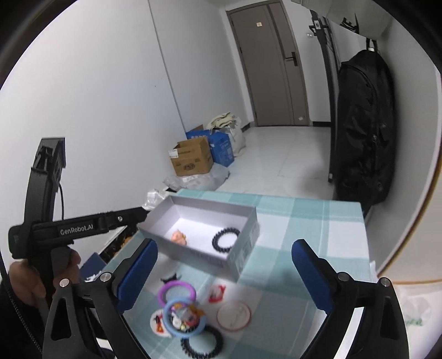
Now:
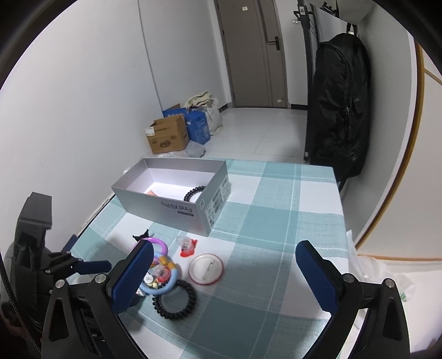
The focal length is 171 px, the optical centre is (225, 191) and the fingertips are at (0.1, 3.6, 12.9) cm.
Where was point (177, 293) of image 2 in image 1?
[205, 338]
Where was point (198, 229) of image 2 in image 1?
[227, 275]
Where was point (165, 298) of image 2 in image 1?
[193, 342]
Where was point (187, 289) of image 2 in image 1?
[215, 334]
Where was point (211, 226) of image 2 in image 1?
[240, 272]
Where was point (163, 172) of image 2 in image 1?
[190, 210]
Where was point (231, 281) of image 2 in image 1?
[257, 327]
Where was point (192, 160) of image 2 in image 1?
[221, 203]
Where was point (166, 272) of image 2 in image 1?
[195, 318]
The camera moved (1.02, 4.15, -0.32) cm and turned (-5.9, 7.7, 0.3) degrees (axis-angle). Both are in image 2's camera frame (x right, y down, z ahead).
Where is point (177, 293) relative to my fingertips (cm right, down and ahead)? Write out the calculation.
Same point in image 1: (205, 338)
Lens distortion: too large to triangulate
Depth by eye ≈ 16.2 cm
Right of the camera ≈ -5.4 cm
Down from the camera ≈ 11.5 cm
Offset = (right, down, depth) - fingertips = (-5.4, 11.5, 16.2) - (0.1, 3.6, 12.9) = (-5.5, 7.9, 3.3) cm
Between the fingers? no
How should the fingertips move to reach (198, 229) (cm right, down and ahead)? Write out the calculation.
Same point in image 1: (227, 275)
Lens distortion: too large to triangulate
Depth by eye ≈ 21.5 cm
Right of the camera = (x - centre x) * depth / focal length = (198 - 225) * 21.5 / 171 = -3.4 cm
Down from the camera = (y - centre y) * depth / focal length = (229 - 191) * 21.5 / 171 = 4.8 cm
Offset = (right, down, depth) - fingertips = (-3.4, 4.8, 21.5) - (0.1, 3.6, 12.9) = (-3.5, 1.2, 8.6) cm
Between the fingers? no
